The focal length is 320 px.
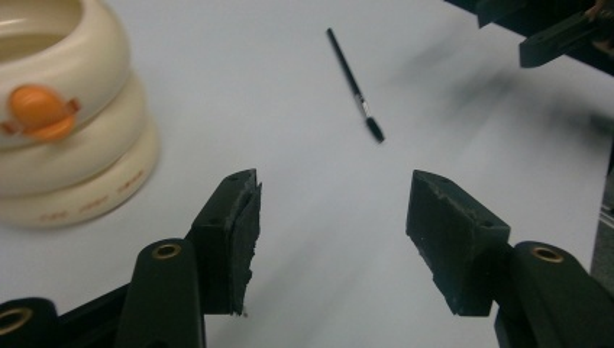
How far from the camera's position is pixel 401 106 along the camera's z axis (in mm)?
295

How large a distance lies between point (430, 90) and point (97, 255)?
31.0cm

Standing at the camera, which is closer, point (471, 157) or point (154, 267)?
point (154, 267)

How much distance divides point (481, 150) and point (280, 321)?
224mm

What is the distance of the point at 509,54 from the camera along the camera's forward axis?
384 mm

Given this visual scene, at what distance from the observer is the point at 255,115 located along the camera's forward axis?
258mm

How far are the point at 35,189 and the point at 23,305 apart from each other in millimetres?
119

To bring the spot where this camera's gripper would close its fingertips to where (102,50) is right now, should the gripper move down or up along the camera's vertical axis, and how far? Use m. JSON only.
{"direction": "up", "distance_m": 0.062}

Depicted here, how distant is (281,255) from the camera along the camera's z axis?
0.192m

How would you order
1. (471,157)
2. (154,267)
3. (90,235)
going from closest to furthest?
(154,267) → (90,235) → (471,157)

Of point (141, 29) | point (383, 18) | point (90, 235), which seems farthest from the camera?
point (383, 18)

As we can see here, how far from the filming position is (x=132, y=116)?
0.164 metres

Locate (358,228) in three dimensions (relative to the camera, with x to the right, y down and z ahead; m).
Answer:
(0.034, 0.036, 0.212)

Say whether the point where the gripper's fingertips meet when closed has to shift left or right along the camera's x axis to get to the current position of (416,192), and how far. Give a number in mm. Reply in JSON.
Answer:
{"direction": "right", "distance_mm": 24}

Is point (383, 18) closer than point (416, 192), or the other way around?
point (416, 192)

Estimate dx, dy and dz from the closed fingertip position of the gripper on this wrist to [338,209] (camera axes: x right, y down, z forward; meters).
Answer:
(0.012, 0.017, 0.104)

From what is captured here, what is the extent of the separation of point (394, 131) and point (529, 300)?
0.227m

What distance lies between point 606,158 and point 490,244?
333mm

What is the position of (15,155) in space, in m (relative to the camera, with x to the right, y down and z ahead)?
(-0.123, -0.008, 0.131)

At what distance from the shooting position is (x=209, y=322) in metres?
0.164

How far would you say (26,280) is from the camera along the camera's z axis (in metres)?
0.162

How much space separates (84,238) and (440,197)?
0.628ft

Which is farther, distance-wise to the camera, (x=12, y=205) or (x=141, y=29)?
(x=141, y=29)

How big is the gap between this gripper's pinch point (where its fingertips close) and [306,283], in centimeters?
9.1

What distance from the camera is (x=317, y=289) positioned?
0.603 feet

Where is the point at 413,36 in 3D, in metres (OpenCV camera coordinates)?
(0.127, -0.164, 0.375)

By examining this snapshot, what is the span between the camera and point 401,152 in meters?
0.259
